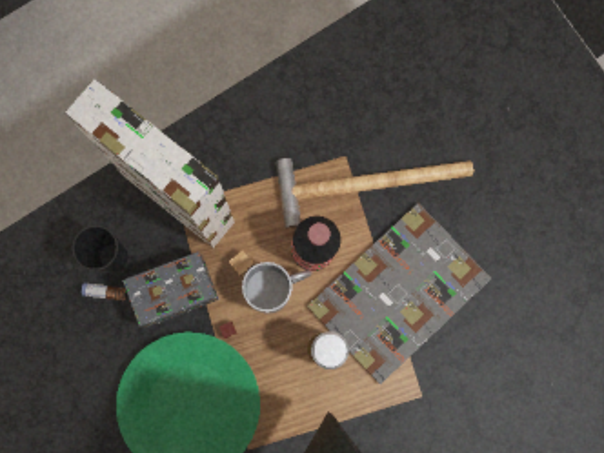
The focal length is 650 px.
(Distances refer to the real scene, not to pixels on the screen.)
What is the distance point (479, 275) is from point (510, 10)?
462mm

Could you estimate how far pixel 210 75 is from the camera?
6.849ft

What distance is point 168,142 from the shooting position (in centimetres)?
77.2

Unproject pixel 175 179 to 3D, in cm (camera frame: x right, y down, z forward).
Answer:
(-14.8, -5.5, 76.5)

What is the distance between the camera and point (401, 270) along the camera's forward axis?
1052 millimetres

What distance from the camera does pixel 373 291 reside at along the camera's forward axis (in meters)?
1.044

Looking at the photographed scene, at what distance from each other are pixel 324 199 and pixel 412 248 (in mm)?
163

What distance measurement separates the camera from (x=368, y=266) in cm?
105.1

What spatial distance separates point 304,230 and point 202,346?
259mm

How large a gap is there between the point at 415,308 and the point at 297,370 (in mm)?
213

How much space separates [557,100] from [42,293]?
2.986 ft

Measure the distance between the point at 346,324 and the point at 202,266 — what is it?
0.246m

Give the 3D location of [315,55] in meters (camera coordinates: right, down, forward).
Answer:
(0.023, -0.288, 1.124)

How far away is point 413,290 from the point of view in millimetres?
1047

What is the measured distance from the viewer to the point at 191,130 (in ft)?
3.589

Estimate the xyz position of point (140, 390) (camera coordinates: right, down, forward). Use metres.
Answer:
(-0.254, 0.258, 1.007)

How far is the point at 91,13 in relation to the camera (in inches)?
83.01

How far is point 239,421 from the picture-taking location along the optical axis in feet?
3.291
